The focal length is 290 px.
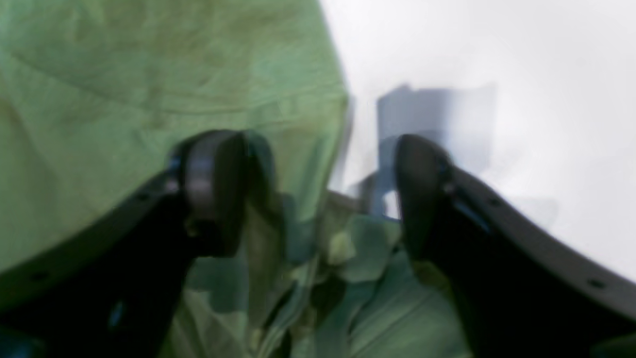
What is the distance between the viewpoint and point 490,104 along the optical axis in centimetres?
11.7

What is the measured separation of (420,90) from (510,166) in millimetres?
51

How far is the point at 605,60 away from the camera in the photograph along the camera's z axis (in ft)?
0.340

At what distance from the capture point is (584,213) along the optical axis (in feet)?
0.401

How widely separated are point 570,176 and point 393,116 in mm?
77

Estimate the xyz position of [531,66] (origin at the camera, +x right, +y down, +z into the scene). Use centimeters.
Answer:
(8.1, -4.3, 11.0)

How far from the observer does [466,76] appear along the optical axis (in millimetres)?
116

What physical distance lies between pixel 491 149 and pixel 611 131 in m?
0.042

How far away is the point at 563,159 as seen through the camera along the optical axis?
0.118 meters

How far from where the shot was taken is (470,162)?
4.93 inches

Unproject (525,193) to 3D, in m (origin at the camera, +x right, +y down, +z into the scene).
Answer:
(0.089, 0.006, 0.125)

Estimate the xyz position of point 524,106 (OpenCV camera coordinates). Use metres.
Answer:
(0.082, -0.029, 0.115)

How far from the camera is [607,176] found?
0.116 m

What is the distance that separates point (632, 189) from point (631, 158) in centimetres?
1.3

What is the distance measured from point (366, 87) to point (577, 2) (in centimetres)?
7.8

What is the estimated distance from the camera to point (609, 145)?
11.2 cm

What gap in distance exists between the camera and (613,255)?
12.5 centimetres

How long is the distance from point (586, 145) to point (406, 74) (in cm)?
7.6
